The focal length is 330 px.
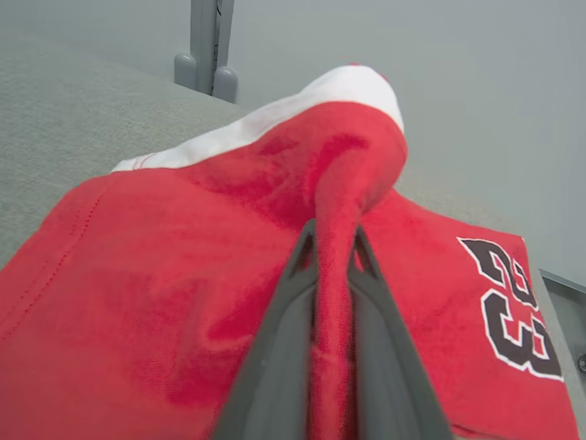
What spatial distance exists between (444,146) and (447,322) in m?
0.479

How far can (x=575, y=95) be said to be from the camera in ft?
1.439

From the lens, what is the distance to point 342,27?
47.1 cm

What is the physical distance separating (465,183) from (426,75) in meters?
0.235

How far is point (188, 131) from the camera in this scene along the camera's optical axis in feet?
0.872

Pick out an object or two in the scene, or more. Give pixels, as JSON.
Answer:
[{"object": "red garment", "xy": [176, 274]}]

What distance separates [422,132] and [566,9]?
0.256 m

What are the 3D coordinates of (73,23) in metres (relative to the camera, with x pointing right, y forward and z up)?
(-0.366, 0.571, 0.328)

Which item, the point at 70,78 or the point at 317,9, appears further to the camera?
the point at 317,9

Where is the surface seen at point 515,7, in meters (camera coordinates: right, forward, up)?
(0.296, 0.389, 0.285)

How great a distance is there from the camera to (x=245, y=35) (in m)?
0.521

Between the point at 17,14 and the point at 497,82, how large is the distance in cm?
80.5

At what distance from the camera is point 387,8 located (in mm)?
436

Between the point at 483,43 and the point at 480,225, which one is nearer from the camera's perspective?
the point at 480,225

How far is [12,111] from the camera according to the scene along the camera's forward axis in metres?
0.230

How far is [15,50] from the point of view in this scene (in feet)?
0.922

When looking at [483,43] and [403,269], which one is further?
[483,43]

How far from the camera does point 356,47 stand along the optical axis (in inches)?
19.13
